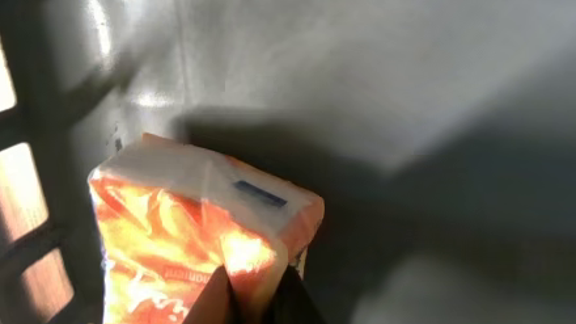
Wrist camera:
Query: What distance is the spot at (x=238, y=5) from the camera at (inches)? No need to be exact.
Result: 4 inches.
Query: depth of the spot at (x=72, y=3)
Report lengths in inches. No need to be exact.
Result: 4 inches.
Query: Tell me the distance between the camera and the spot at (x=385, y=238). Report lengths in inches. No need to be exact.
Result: 4 inches.
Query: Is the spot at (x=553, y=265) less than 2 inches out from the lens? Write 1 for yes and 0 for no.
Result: 0
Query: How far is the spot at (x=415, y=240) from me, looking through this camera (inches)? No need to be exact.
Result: 4 inches.
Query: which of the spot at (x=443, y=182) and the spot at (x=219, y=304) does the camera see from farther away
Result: The spot at (x=443, y=182).
